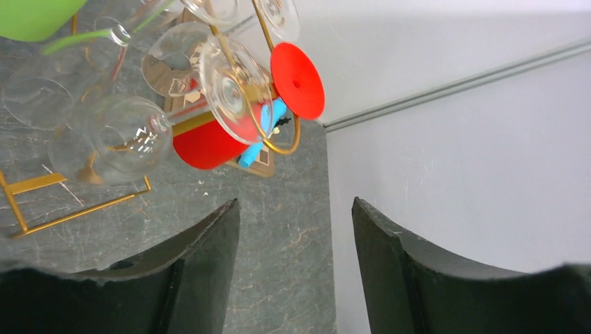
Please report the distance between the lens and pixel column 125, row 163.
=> Its depth is about 231 mm.
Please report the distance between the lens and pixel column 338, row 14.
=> Its depth is about 656 mm.
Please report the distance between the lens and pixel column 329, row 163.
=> Its depth is about 1090 mm.
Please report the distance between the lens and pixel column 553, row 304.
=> Its depth is about 36 mm.
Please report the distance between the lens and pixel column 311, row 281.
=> Its depth is about 813 mm.
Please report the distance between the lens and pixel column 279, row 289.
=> Its depth is about 701 mm.
